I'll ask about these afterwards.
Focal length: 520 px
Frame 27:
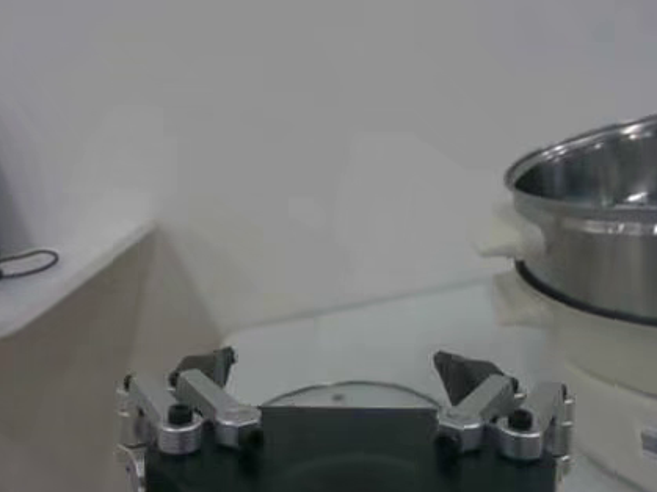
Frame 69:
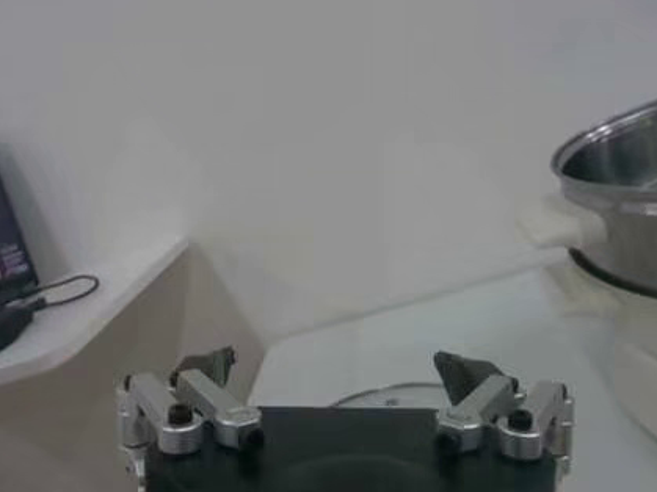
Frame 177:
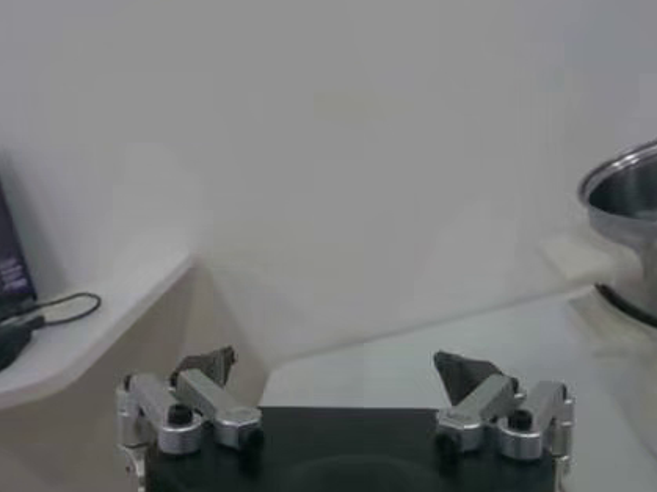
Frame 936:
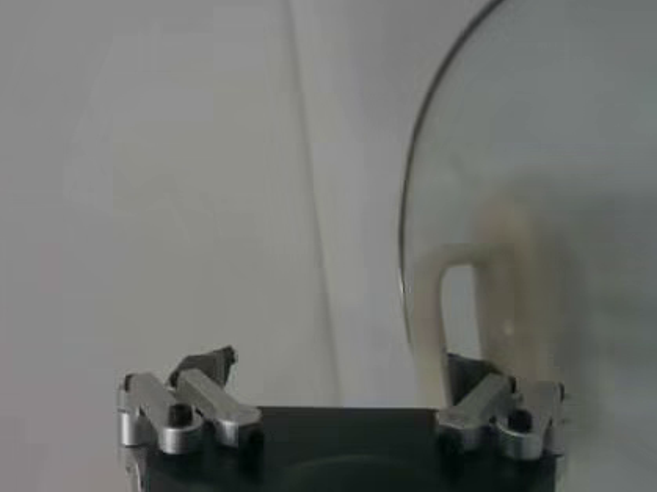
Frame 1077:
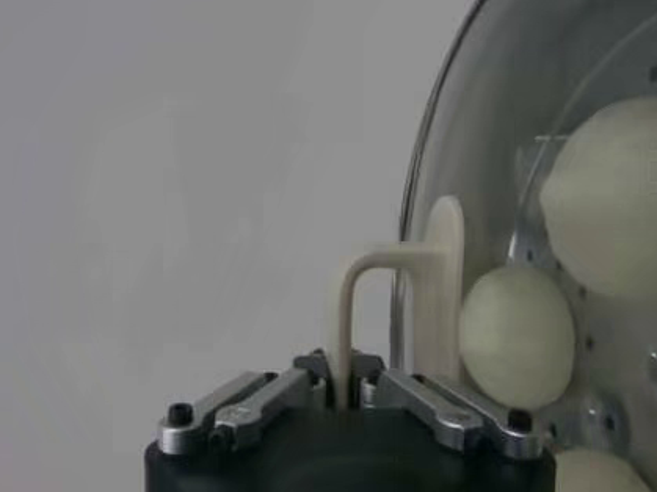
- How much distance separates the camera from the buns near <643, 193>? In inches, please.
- 7 in
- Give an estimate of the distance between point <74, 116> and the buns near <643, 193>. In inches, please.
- 18 in
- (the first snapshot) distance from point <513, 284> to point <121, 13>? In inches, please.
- 24 in
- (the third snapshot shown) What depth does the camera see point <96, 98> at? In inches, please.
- 28 in
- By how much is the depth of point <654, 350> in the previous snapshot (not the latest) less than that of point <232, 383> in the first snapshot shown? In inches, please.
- 19 in
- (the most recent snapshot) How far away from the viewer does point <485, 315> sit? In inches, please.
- 11 in
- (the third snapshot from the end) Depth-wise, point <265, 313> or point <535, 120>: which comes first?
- Point <535, 120>
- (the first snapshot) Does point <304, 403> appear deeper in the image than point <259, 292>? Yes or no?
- No
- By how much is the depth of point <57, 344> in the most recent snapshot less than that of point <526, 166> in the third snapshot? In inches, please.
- 8 in
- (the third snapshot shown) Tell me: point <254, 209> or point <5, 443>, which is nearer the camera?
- Point <254, 209>
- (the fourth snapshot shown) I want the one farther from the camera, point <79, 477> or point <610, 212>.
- Point <79, 477>
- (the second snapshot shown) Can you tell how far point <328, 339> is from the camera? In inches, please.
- 30 in
